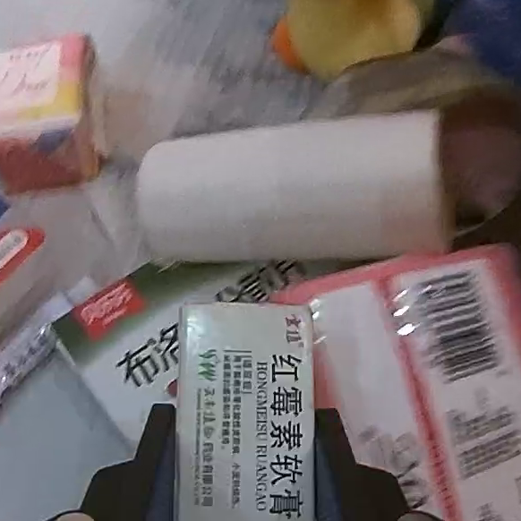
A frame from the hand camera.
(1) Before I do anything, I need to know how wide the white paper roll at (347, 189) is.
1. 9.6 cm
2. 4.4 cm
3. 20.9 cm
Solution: 2.
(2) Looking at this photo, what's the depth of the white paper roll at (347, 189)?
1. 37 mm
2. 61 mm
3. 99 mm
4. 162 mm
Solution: 4.
